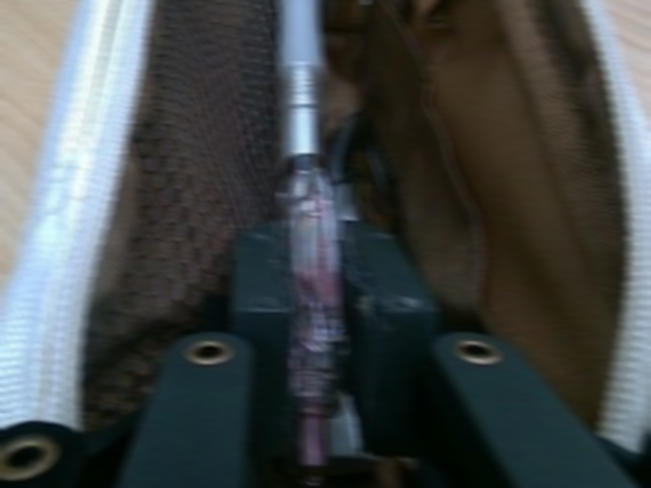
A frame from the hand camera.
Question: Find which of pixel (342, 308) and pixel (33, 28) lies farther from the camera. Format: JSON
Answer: {"answer": "pixel (33, 28)"}

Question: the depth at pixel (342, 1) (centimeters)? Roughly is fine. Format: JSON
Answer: {"answer_cm": 22}

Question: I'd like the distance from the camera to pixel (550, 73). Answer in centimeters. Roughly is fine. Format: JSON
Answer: {"answer_cm": 9}

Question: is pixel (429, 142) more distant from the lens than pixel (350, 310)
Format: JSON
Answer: {"answer": true}

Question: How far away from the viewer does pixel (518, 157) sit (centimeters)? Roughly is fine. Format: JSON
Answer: {"answer_cm": 11}

